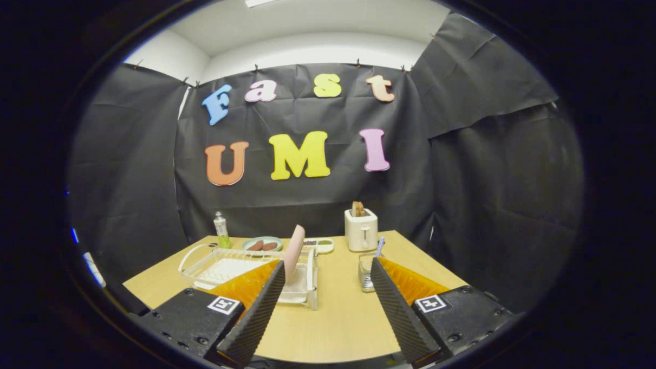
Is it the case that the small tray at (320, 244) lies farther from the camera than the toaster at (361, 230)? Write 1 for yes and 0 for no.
1

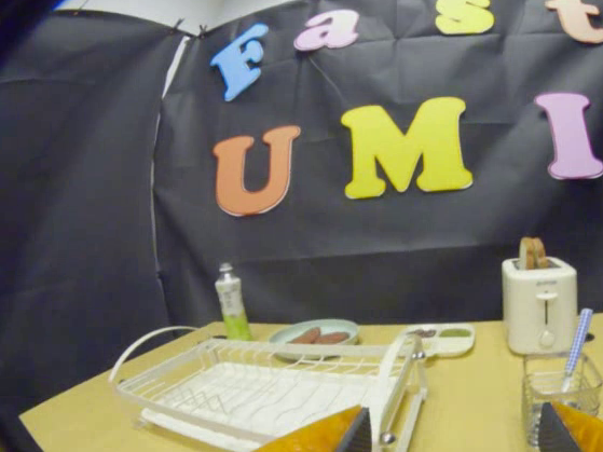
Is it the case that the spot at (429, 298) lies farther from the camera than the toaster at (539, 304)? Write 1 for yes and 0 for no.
1

